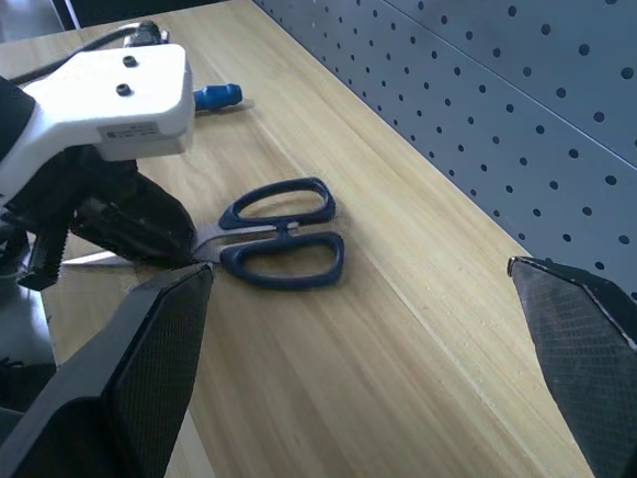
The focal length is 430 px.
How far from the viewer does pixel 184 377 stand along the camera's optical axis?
0.09m

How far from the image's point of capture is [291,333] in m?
0.26

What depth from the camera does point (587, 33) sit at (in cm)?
21.8

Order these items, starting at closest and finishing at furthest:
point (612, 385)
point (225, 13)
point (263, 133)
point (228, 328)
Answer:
1. point (612, 385)
2. point (228, 328)
3. point (263, 133)
4. point (225, 13)

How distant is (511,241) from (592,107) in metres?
0.11

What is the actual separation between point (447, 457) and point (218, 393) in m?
0.12

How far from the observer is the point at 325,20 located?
42.7 centimetres

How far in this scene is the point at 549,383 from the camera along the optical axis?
8.8 centimetres

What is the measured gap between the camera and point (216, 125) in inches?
15.59

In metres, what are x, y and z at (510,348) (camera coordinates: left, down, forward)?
(-0.116, 0.066, 0.258)

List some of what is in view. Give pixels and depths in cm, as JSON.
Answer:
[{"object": "blue-handled scissors", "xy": [276, 238], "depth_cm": 29.7}]

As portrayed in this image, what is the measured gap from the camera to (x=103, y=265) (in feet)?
0.97

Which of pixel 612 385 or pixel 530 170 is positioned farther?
pixel 530 170

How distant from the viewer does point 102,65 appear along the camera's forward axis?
20.4 cm

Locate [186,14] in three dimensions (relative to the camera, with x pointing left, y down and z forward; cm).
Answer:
(16.8, -28.6, 55.0)

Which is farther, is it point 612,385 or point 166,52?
point 166,52

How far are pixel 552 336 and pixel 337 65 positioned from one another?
406 millimetres

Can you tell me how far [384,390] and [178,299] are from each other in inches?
7.20
